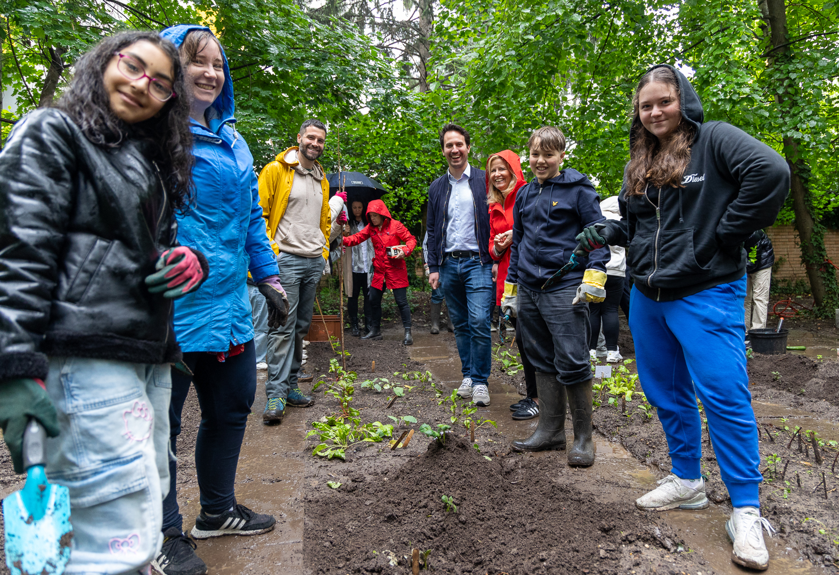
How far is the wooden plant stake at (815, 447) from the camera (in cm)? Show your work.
Endpoints: (811, 430), (820, 464)
Real span ≈ 20.2 cm
Span in pixels = √((820 - 811)² + (464 - 430)²) = 35 px
Focal length ≈ 510 px
Distance = focal length · real span / span in pixels = 510 · 20.2 / 35 = 294.3 cm
